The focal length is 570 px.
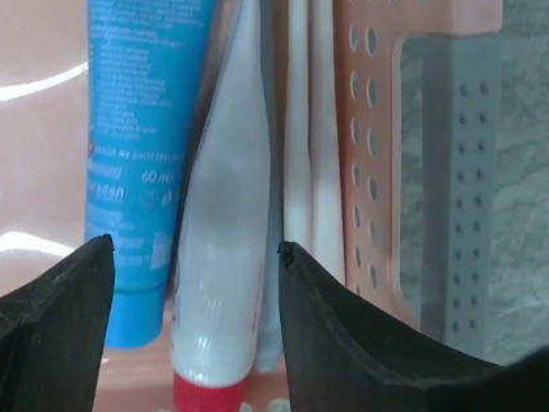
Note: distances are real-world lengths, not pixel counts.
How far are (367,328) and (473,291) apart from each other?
0.060 m

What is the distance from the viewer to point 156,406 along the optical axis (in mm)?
221

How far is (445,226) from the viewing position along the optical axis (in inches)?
5.34

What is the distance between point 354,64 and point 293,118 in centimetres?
2.5

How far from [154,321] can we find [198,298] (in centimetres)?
2.1

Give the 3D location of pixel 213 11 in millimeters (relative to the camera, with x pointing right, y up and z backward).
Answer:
(-19, 62, -176)

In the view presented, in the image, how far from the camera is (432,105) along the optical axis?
0.132 m

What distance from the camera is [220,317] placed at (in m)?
0.190

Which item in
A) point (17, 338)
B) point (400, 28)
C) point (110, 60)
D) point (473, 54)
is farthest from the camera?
point (110, 60)

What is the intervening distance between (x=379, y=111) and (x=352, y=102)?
0.022 metres

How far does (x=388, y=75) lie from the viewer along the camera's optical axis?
154 mm

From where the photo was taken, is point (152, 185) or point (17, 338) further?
point (152, 185)

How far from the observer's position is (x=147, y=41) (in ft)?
0.552

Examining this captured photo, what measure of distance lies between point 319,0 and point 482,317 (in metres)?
0.099

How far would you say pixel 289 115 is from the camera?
0.581 feet

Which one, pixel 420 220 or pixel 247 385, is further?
pixel 247 385

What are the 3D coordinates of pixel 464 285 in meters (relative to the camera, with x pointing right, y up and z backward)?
(0.044, -0.019, -0.139)

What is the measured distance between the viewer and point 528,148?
0.725ft

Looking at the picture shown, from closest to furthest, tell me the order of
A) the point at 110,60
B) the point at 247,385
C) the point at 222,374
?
the point at 110,60
the point at 222,374
the point at 247,385

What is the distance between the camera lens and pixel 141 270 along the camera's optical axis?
185 millimetres

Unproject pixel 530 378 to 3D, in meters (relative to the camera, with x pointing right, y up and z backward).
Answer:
(0.016, -0.011, -0.038)

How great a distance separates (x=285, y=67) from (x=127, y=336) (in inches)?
4.11

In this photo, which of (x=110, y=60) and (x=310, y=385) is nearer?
(x=310, y=385)
